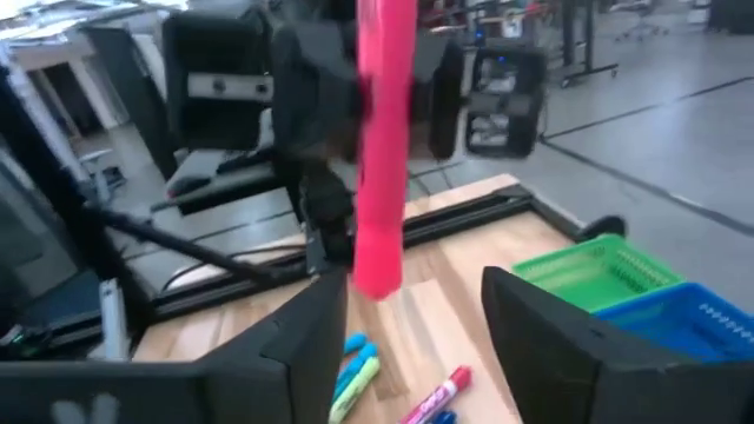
> Which horizontal and vertical shift centers the end effector on the pink marker at pixel column 378, row 222 in cm?
left: 1.1, up: 1.0
> Given the gripper's current pointing direction, how far ahead of the fingertips is the pink marker at pixel column 378, row 222 in cm?
1.9
